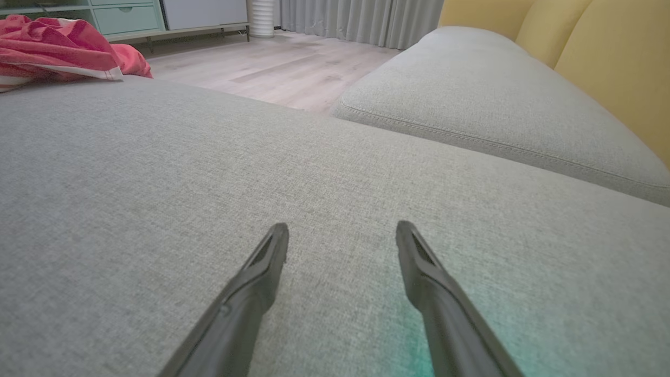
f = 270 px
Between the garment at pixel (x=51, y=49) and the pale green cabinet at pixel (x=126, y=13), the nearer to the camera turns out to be the garment.
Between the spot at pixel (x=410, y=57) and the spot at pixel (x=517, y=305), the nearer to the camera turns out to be the spot at pixel (x=517, y=305).
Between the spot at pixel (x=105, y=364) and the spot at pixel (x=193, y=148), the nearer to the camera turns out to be the spot at pixel (x=105, y=364).
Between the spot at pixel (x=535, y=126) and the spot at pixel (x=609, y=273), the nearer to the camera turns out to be the spot at pixel (x=609, y=273).
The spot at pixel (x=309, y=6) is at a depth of 3.419 m.
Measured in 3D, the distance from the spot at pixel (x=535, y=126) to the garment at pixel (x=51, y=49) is 0.608 m.
